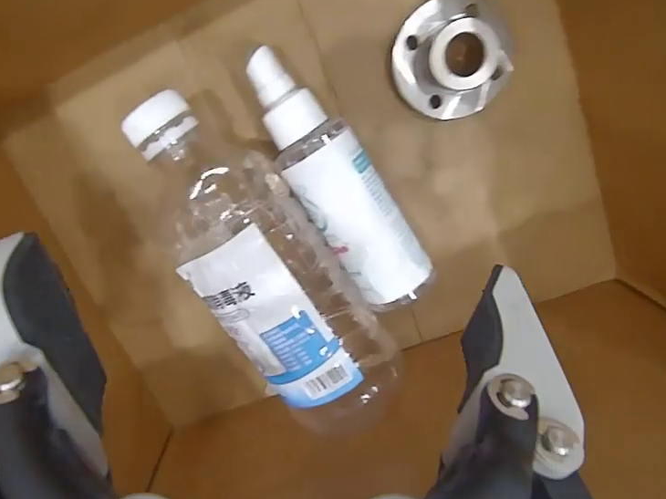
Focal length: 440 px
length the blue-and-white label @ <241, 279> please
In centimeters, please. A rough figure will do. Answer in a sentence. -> Lengthwise, the blue-and-white label @ <241, 279> comes in at around 9 cm.
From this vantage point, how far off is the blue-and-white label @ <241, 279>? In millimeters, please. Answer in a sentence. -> The blue-and-white label @ <241, 279> sits 187 mm from the camera.
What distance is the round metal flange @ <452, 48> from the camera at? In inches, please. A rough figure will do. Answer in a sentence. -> The z-distance from the camera to the round metal flange @ <452, 48> is 8 in.
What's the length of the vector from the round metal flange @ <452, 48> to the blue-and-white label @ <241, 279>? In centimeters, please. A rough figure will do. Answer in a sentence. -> The segment joining the round metal flange @ <452, 48> and the blue-and-white label @ <241, 279> has a length of 14 cm.
